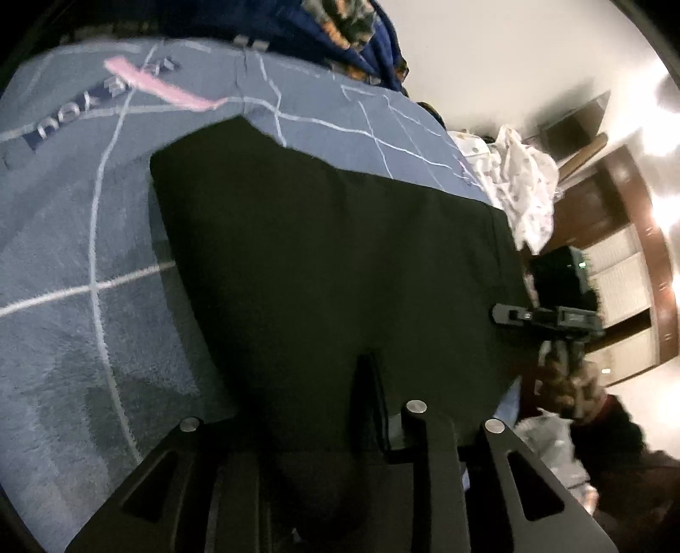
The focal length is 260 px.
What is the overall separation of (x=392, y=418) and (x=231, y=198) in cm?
11.7

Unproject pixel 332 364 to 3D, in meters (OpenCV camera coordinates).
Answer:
(-0.003, 0.034, 0.114)

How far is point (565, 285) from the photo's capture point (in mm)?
224

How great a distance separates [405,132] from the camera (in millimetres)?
345

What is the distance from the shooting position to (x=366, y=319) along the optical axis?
0.463 feet

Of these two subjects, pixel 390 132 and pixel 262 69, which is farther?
pixel 390 132

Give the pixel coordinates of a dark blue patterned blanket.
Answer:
(340, 33)

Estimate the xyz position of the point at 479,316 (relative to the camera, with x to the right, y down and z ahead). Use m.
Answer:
(0.122, 0.025, 0.207)

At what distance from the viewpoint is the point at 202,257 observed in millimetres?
98

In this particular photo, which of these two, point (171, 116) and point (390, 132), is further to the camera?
point (390, 132)

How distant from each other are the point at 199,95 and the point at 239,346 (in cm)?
18.0

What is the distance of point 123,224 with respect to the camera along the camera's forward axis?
8.6 cm

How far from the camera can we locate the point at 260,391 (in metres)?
0.093

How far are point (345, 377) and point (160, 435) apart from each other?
0.085 m

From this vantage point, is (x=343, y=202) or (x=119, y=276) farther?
(x=343, y=202)

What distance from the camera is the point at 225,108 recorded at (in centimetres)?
14.3

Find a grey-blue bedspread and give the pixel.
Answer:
(85, 255)

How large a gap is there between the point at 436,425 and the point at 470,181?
0.567m

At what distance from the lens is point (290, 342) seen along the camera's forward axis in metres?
0.106
